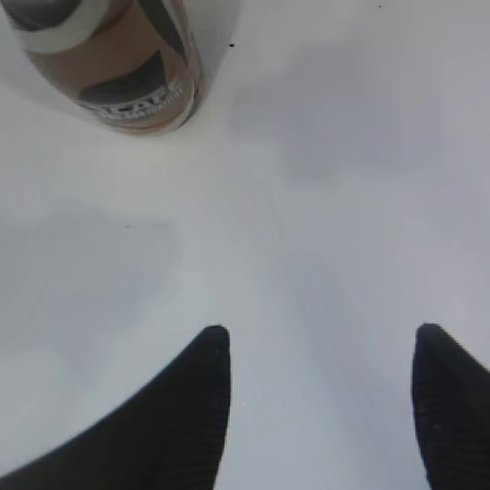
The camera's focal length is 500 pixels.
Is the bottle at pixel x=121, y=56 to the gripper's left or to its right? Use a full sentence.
Relative to my fingers, the bottle at pixel x=121, y=56 is on my left.
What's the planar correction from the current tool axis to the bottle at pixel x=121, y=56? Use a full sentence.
The in-plane displacement from the gripper axis to the bottle at pixel x=121, y=56 amounts to 0.063 meters to the left and 0.066 meters up.
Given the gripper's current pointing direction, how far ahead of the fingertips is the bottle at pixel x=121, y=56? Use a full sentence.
The forward offset of the bottle at pixel x=121, y=56 from the gripper's fingertips along the gripper's pointing direction is 0.066 meters.
